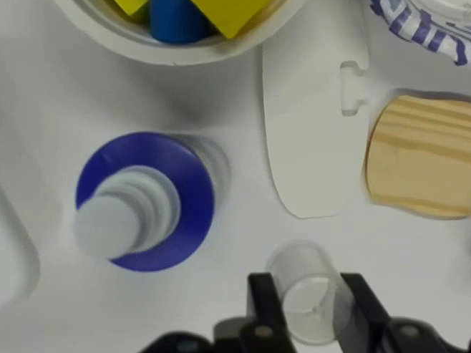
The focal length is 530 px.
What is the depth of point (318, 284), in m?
0.16
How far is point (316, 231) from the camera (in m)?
0.33
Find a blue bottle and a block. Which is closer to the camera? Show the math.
Blue bottle: pixel (195, 207), depth: about 19.0 cm
Block: pixel (430, 157), depth: about 30.7 cm
Compare the depths: 19.0 < 30.7
Closer: blue bottle
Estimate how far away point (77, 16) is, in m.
0.26
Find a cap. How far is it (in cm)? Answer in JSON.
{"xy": [311, 300], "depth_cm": 15.7}
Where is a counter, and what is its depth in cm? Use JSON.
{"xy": [125, 315], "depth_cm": 34.8}
